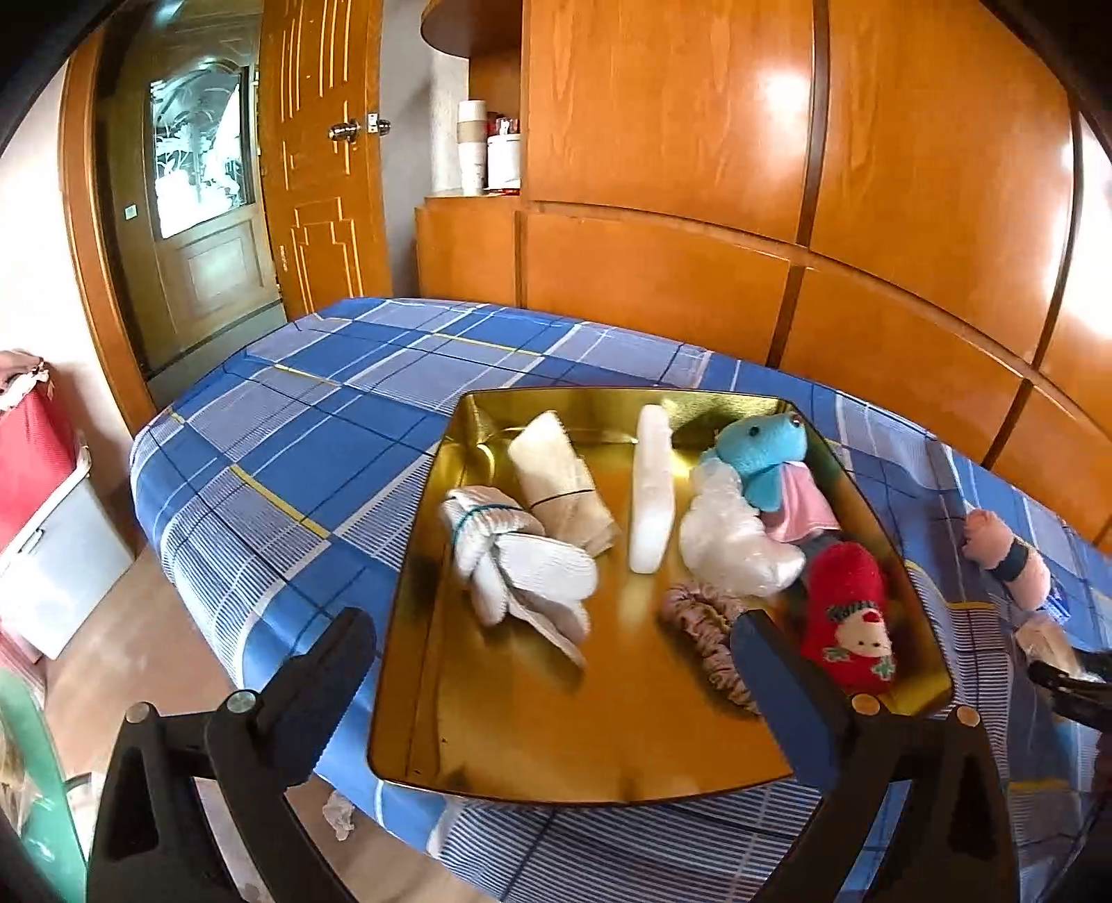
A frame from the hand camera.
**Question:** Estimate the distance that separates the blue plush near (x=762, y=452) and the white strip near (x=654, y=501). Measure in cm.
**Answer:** approx. 9.7 cm

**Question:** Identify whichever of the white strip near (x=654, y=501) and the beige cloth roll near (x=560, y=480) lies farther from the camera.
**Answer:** the beige cloth roll

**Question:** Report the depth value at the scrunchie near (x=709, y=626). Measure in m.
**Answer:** approx. 0.208 m

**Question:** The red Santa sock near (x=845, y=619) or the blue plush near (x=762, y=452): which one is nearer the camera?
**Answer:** the red Santa sock

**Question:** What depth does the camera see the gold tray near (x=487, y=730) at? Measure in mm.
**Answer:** approx. 183 mm

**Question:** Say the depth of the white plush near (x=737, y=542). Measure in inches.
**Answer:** approx. 8.7 in

